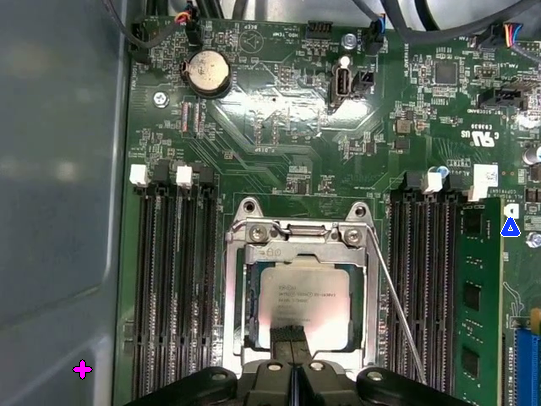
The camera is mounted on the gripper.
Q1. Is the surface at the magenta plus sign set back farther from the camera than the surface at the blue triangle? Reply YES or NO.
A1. NO.

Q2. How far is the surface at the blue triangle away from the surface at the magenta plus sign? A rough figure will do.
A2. 215 mm.

